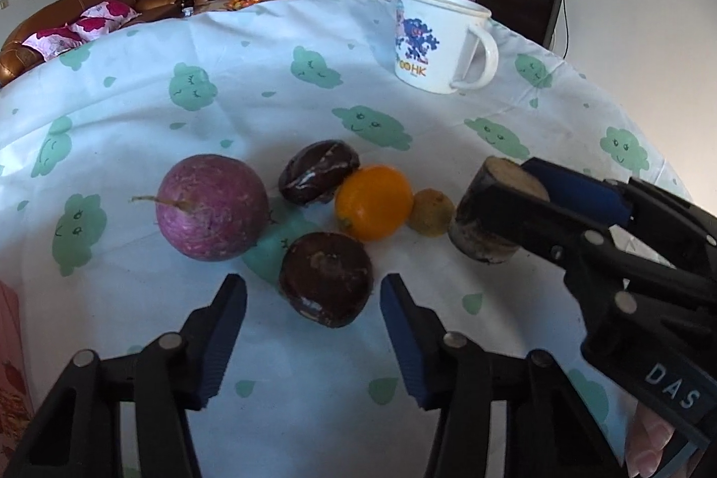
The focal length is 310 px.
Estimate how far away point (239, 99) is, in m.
0.250
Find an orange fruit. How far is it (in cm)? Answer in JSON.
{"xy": [376, 198], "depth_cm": 13.9}
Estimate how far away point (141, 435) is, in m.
0.040
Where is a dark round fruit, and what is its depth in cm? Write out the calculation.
Pixel: (325, 275)
Endpoints: (285, 255), (368, 297)
Size in the image = sqrt((368 - 285)^2 + (297 - 255)^2) = 93 px
True size ≈ 3.8 cm
Depth = focal length * true size / size in the image = 310 * 3.8 / 93 = 12.7 cm
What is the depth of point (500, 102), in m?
0.274
